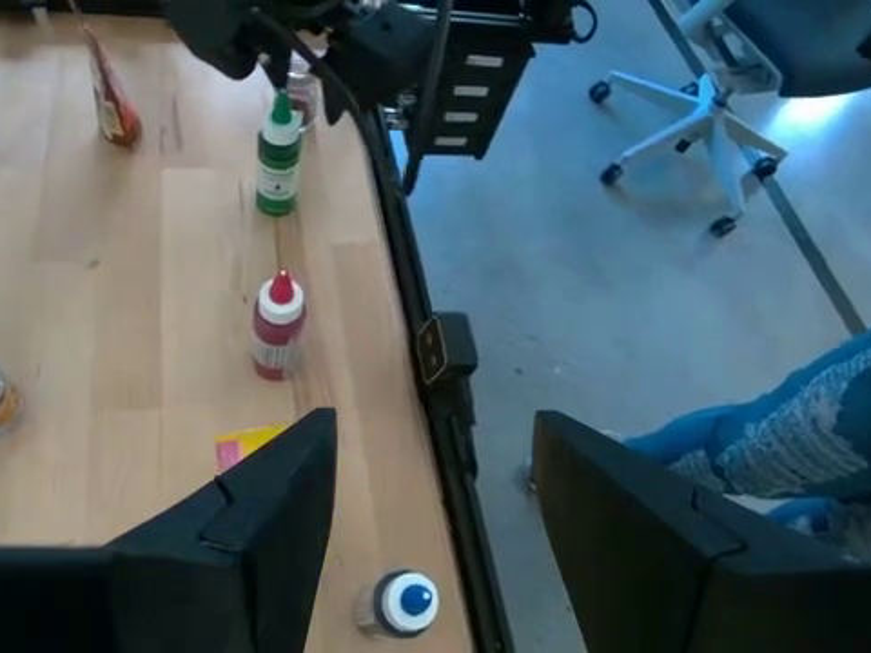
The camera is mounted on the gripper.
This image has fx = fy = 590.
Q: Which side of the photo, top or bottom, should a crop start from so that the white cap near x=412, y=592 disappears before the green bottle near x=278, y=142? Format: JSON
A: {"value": "bottom"}
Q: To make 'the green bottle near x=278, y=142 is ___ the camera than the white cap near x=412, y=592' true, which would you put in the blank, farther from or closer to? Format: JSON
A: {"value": "farther from"}
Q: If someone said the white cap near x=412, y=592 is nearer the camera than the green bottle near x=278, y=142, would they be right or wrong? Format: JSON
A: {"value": "right"}
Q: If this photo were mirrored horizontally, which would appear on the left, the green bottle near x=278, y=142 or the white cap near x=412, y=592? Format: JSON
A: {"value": "the white cap"}
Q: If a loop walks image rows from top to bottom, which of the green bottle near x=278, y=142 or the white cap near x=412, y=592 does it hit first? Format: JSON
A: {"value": "the green bottle"}
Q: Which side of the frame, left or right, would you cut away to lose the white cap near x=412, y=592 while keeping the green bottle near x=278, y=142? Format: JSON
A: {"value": "right"}
